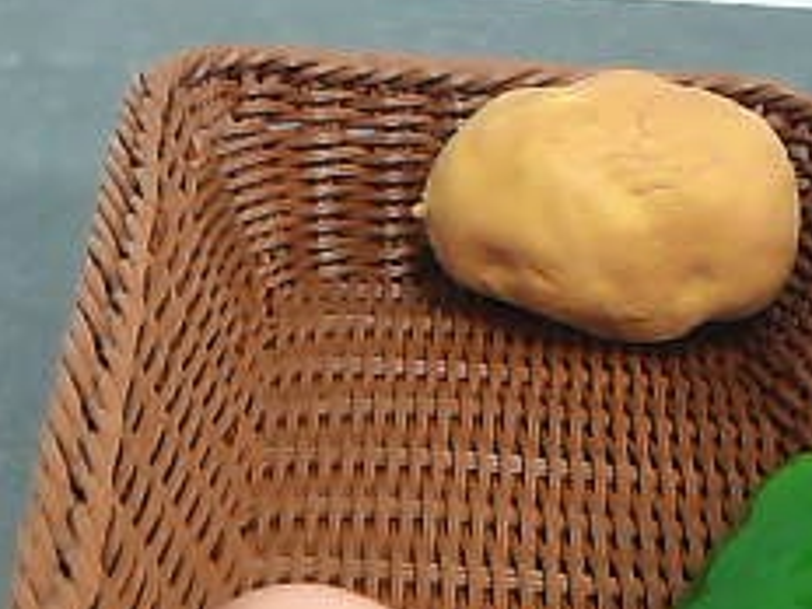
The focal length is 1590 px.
<question>If a marble started at the wicker basket at <194, 397> and rolled straight toward the left edge of the photo, would it cross the photo's centre line?</question>
<answer>No</answer>
<question>Cutting the print down the middle and keeping only the right piece, would you still have most of the wicker basket at <194, 397>?</question>
<answer>No</answer>
